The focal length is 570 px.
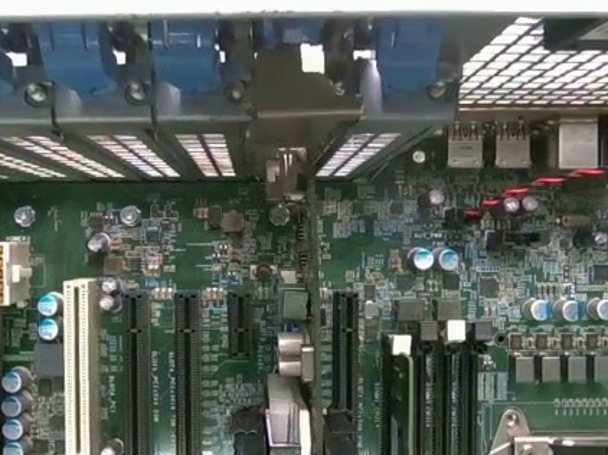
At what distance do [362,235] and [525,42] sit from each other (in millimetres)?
107

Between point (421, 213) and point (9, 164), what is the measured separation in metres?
0.150

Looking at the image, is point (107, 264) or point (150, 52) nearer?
point (150, 52)

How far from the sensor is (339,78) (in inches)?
4.60

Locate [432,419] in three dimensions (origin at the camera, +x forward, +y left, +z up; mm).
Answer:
(224, -51, -76)

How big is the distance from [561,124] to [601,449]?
13.0cm

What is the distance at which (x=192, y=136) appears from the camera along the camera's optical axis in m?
0.131

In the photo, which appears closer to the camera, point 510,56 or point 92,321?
point 510,56

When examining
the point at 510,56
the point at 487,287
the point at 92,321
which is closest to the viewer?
the point at 510,56

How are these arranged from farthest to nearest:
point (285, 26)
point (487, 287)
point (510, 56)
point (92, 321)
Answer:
point (487, 287)
point (92, 321)
point (510, 56)
point (285, 26)

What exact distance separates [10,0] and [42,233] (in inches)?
6.30

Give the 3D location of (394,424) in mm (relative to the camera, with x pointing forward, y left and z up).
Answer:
(219, -35, -76)

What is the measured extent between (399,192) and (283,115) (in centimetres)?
12.0

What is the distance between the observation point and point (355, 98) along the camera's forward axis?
4.64 inches

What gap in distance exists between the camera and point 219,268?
222mm

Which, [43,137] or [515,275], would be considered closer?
[43,137]

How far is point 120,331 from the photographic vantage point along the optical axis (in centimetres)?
21.6

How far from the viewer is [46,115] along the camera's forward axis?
113mm

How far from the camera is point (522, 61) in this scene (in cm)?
14.7

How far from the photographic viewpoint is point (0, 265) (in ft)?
0.626

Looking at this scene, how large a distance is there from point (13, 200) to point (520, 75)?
0.185 meters

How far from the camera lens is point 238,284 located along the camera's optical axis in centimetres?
22.2

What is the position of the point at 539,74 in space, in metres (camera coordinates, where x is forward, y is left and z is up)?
(0.159, -0.064, 0.041)
